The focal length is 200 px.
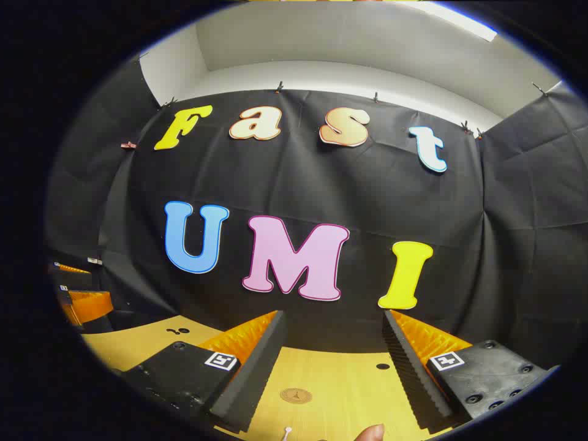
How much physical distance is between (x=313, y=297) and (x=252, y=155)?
657 millimetres

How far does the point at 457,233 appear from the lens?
632 millimetres

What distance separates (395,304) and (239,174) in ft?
2.721

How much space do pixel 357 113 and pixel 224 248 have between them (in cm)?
92.3

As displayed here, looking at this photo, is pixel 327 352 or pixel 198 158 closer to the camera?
pixel 327 352

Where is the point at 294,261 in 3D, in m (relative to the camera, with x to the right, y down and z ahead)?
(-0.001, 0.161, 0.673)

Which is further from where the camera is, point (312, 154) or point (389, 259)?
point (312, 154)

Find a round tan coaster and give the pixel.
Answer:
(296, 396)

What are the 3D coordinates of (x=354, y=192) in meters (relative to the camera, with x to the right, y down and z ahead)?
(0.222, -0.119, 0.694)

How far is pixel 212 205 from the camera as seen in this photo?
0.717 metres

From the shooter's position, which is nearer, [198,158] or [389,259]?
[389,259]

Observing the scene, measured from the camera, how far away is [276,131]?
77.1 centimetres

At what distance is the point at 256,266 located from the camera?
685 mm

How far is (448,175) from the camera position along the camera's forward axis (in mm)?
701

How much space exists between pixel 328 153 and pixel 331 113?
0.950 ft

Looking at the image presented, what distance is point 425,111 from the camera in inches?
35.65

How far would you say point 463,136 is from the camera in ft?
2.558

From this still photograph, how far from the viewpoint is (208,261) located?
70.4 cm
